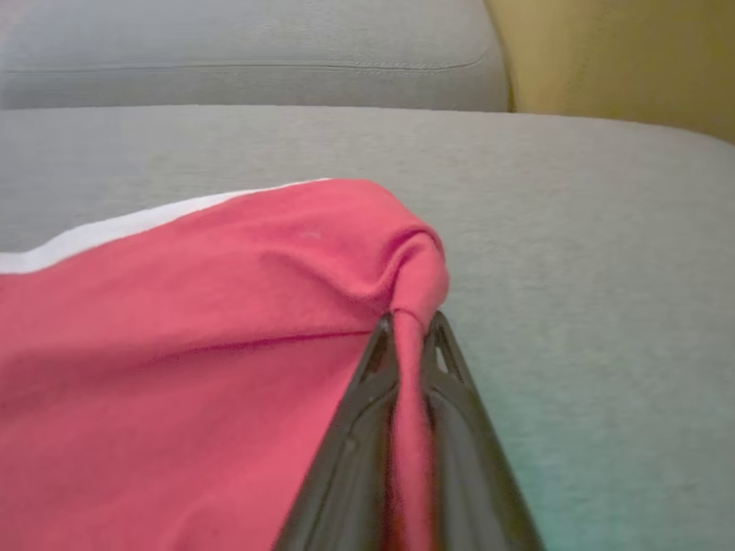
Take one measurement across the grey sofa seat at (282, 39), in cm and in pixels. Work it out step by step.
True span: about 52.8 cm
Endpoints: (7, 38), (497, 40)
Apparent span = sqrt((497 - 7)^2 + (40 - 38)^2) = 490 px
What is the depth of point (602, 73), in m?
0.36
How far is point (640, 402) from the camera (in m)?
0.15
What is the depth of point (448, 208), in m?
0.21
